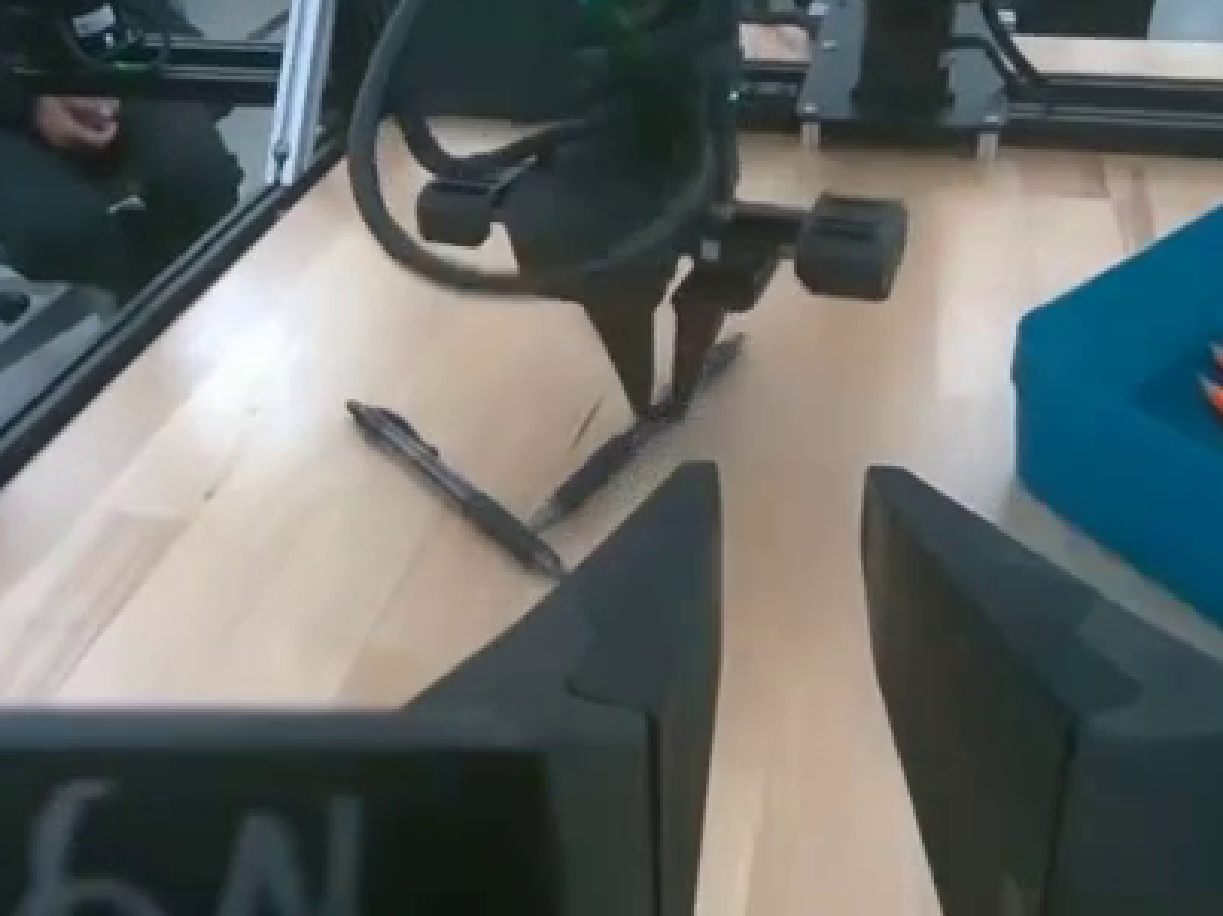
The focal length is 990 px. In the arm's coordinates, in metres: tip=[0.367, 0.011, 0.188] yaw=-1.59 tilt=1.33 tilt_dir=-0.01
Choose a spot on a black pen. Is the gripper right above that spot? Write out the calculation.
Black pen: pixel (390, 433)
Spot straight below the gripper: below the image
Gap right in the image ≈ -0.147 m
Gap up in the image ≈ 0.243 m
Image right, in the arm's axes = (cos(yaw), sin(yaw)) = (cos(-1.59), sin(-1.59)) = (-0.019, -1.000)
Image up, in the arm's axes = (-sin(yaw), cos(yaw)) = (1.000, -0.019)
Move = gap right × image right + gap up × image up = -0.147 × (-0.019, -1.000) + 0.243 × (1.000, -0.019) = (0.246, 0.142) m
Goal = tip + move = (0.367, 0.011) + (0.246, 0.142) = (0.613, 0.153) m
Distance to move = √(0.246² + 0.142²) = 0.284 m
Lined up (within 0.02 m)? 0.284 ≥ 0.02, so no
